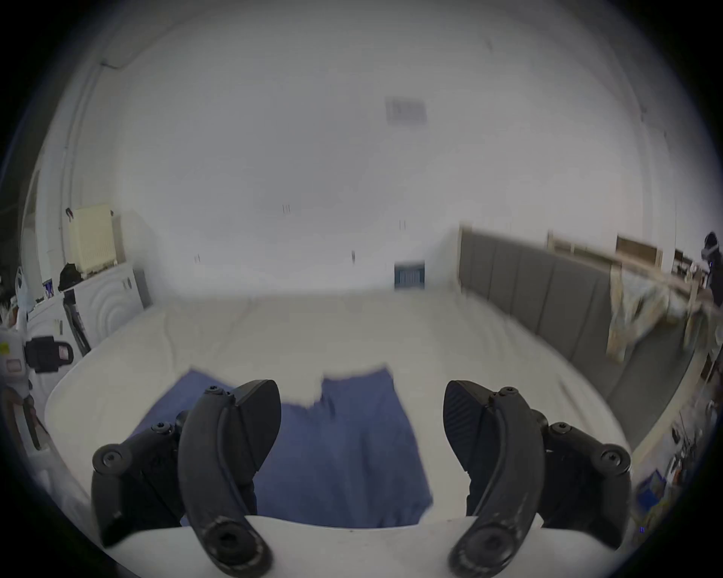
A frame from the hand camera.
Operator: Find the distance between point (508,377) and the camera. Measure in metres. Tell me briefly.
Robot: About 0.430 m from the camera.
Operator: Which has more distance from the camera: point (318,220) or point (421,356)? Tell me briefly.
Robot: Farther: point (318,220)
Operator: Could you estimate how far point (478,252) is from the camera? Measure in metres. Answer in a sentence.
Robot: Point (478,252) sits about 0.879 m away.
